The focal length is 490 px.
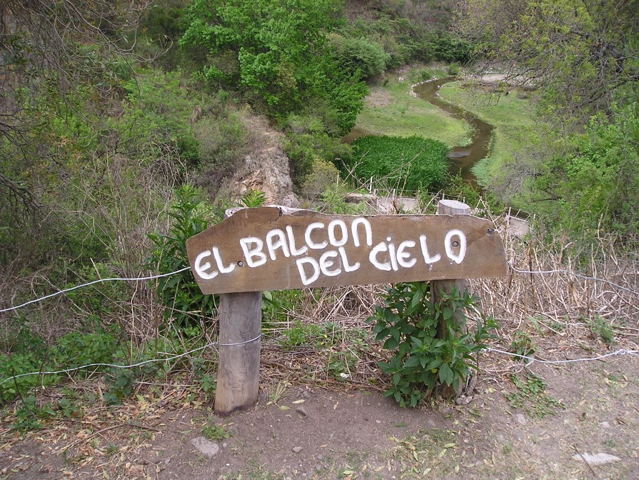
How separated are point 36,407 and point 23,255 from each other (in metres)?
3.01

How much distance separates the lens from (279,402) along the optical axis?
284cm

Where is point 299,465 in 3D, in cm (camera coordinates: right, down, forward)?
(-10, 111, 242)

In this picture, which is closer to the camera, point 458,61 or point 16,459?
point 16,459

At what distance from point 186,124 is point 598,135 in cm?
1293

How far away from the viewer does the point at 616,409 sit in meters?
2.95

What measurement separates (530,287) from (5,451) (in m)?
3.81

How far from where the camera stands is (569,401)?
3000 millimetres

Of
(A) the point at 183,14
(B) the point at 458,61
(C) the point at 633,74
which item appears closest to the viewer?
(C) the point at 633,74

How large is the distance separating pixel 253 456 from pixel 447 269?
1364 mm

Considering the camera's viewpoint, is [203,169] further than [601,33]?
Yes

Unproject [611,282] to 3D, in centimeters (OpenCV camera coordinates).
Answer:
(244, 36, 410)

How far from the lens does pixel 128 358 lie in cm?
303

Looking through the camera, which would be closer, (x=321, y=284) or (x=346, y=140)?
(x=321, y=284)

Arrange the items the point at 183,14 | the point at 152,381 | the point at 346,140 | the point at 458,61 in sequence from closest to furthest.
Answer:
the point at 152,381 → the point at 183,14 → the point at 346,140 → the point at 458,61

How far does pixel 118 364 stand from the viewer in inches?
120

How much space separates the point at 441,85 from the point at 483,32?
84.5 feet

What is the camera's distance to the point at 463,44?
37.8m

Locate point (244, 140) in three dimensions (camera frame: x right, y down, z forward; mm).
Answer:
(-2862, -3765, 18672)

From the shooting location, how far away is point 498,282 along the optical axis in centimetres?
397

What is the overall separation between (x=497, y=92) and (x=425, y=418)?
43.8 ft

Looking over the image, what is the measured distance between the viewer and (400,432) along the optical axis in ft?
8.64

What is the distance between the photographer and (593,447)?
8.63ft
